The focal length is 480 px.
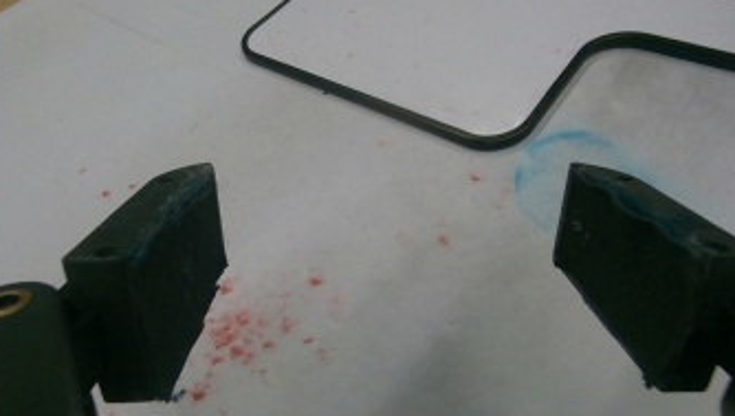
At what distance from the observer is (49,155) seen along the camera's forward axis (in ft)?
0.757

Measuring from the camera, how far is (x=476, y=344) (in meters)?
0.139

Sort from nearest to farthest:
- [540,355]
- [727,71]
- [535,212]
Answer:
[540,355] < [535,212] < [727,71]

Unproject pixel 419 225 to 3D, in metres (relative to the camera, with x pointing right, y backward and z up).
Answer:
(0.018, -0.168, -0.006)

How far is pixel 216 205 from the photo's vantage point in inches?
4.19

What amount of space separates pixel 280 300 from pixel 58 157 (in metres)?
0.147

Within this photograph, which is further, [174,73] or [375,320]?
[174,73]

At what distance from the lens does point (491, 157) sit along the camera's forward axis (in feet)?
0.591

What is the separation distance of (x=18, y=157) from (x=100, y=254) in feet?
0.686

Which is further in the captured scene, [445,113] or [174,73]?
[174,73]

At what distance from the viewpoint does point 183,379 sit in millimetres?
149

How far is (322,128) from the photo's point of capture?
8.12 inches

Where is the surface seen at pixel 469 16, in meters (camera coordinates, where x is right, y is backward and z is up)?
(0.048, -0.229, 0.091)

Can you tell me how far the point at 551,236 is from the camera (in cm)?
15.6

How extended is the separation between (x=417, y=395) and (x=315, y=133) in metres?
0.117

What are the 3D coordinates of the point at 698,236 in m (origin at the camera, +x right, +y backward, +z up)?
(0.052, -0.074, -0.004)

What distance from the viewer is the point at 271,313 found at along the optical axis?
158mm

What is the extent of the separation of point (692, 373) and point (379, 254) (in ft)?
0.330

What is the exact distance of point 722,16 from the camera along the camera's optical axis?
197 mm

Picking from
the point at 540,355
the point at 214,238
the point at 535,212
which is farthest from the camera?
the point at 535,212

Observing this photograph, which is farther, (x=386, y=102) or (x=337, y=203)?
(x=386, y=102)

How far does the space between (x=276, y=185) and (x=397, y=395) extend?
3.76 inches

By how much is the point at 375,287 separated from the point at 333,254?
0.067 ft
